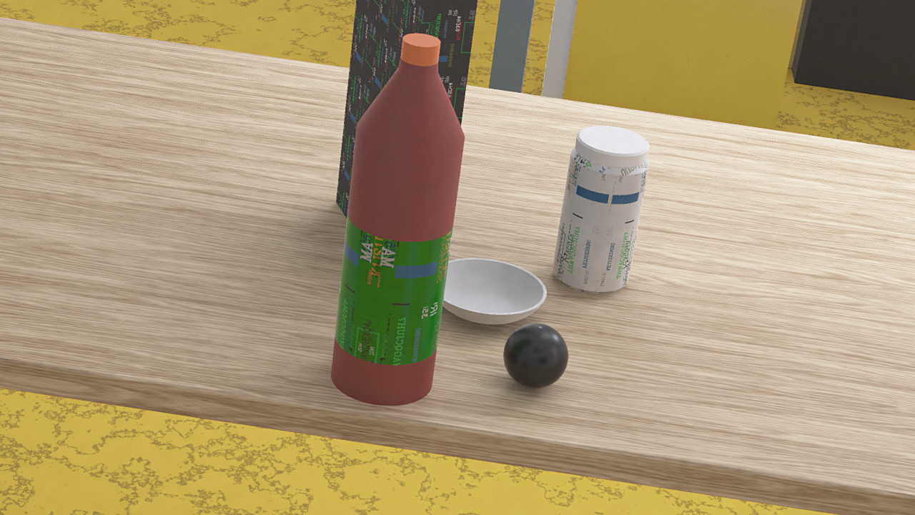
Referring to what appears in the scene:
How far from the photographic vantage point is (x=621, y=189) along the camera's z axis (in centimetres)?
173.3

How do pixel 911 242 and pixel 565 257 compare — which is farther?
pixel 911 242

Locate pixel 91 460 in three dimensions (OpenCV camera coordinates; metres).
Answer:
(-0.552, 0.306, 2.789)

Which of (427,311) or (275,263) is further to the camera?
(275,263)

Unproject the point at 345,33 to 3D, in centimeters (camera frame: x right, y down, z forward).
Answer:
(-27.7, -55.5, 458.3)

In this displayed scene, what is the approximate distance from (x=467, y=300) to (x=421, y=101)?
1.072 ft

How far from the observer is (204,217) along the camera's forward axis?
183.4 cm

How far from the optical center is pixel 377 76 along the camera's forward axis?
1.753 meters

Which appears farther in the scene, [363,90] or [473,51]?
[473,51]

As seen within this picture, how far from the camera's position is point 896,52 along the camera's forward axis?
4.588 m

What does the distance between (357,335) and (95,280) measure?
296mm

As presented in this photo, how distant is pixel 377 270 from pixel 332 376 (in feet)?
0.417

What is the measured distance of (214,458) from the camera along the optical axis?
2.832 meters

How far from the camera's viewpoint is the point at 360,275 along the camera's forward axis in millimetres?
1513

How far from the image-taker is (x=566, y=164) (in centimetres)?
206.4

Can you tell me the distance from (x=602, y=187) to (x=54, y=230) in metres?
0.525

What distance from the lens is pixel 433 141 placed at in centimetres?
145.9

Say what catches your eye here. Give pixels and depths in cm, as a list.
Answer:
- jar (601, 209): 174.1 cm
- bowl (491, 291): 175.7 cm
